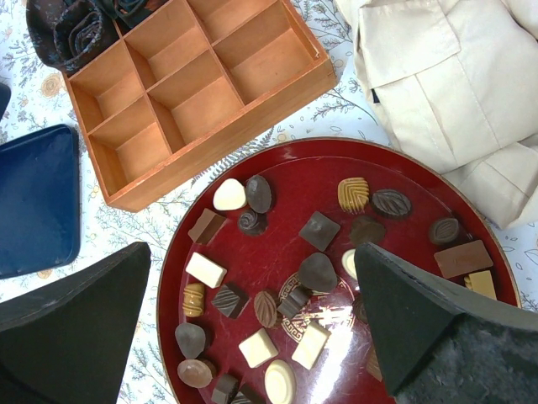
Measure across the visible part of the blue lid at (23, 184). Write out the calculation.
Real span ≈ 18.9 cm
Edges: (23, 136), (23, 273)
Apparent span = 273 − 136 = 137 px
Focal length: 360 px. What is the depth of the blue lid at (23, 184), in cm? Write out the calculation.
Distance = focal length × real span / apparent span = 360 × 18.9 / 137 = 49.7 cm
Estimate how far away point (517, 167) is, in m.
0.278
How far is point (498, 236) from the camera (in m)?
0.289
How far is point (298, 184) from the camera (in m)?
0.347
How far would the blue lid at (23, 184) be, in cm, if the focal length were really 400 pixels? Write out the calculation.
Distance = focal length × real span / apparent span = 400 × 18.9 / 137 = 55.2 cm
